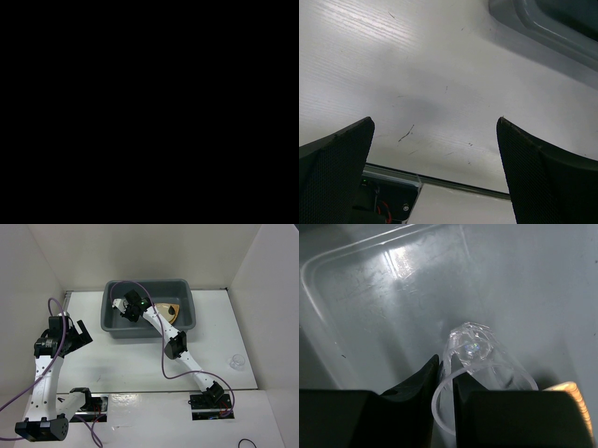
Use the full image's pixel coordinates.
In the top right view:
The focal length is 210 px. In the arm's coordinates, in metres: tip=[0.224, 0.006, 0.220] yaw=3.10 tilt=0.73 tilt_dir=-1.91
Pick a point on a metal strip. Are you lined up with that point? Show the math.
Metal strip: pixel (453, 184)
Going straight down, the gripper lands at: (406, 82)
Gap right in the image ≈ 0.085 m
Gap up in the image ≈ -0.206 m
Image right, in the arm's axes = (cos(yaw), sin(yaw)) = (cos(3.10), sin(3.10)) = (-0.999, 0.042)
Image up, in the arm's axes = (-sin(yaw), cos(yaw)) = (-0.042, -0.999)
Move = gap right × image right + gap up × image up = 0.085 × (-0.999, 0.042) + (-0.206) × (-0.042, -0.999) = (-0.076, 0.209) m
Goal = tip + move = (0.224, 0.006) + (-0.076, 0.209) = (0.148, 0.215) m
Length of the move = √((-0.076)² + 0.209²) = 0.222 m
Lined up (within 0.02 m)? 0.222 ≥ 0.02, so no
